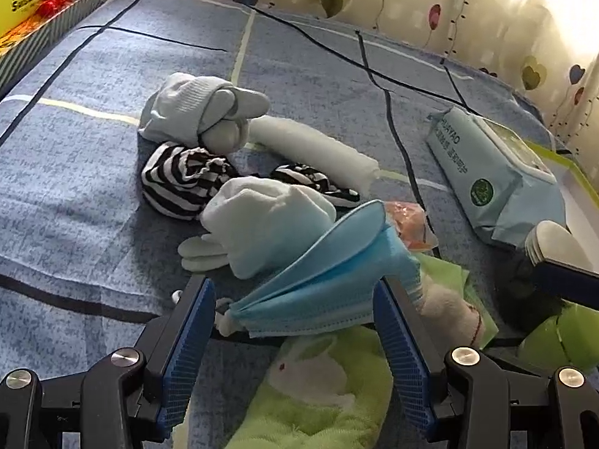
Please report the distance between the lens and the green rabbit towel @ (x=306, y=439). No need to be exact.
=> about 13 cm
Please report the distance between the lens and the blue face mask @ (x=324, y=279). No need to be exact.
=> about 16 cm
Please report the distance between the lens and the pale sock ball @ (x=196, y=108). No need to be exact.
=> about 24 cm
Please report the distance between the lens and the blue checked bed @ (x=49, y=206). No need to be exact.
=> about 19 cm
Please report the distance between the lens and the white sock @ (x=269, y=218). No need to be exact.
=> about 17 cm
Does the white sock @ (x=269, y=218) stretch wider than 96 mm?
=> no
